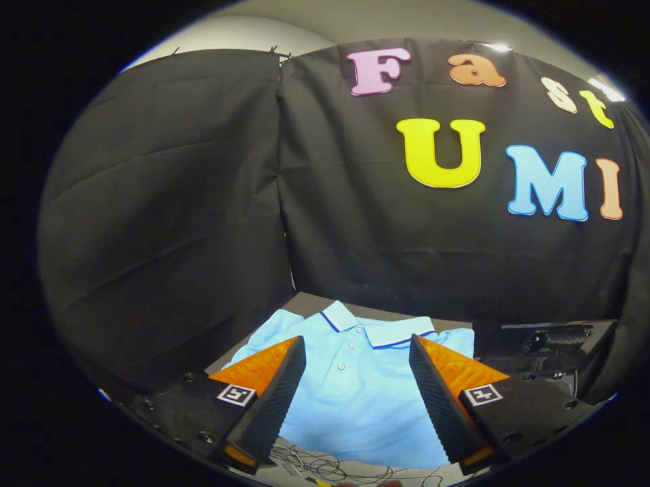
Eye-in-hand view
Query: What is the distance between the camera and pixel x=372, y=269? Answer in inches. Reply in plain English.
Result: 34.5 inches.
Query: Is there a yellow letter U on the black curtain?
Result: Yes, there is.
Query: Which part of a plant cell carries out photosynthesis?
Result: The chloroplast
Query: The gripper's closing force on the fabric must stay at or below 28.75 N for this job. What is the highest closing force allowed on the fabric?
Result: The highest closing force allowed is 28.75 N.
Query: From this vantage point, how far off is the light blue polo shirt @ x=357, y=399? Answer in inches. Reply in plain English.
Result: I'd estimate 8.1 inches.
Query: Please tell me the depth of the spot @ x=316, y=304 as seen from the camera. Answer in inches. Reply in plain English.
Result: It's 17.7 inches away.
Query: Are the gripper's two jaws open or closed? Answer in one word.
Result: Open
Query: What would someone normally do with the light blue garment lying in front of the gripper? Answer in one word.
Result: Wear
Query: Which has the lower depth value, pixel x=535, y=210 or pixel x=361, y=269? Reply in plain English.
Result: That would be pixel x=535, y=210.
